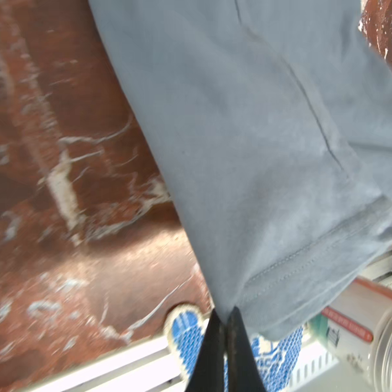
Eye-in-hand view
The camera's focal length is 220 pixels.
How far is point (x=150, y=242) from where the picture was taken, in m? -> 0.168
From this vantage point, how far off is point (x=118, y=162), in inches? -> 6.1
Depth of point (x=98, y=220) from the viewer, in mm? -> 156
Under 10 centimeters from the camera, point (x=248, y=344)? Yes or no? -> Yes
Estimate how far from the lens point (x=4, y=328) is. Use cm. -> 15.2
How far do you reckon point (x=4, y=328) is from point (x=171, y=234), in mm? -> 111
